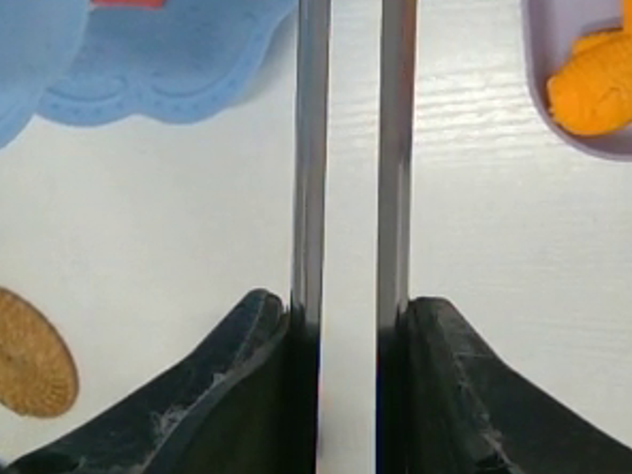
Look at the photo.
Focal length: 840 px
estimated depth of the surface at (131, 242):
47.3 cm
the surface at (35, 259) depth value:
51.9 cm
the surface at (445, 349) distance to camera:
10.7 cm
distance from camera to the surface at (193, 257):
45.7 cm
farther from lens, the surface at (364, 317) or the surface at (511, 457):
The surface at (364, 317)
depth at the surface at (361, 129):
37.1 cm
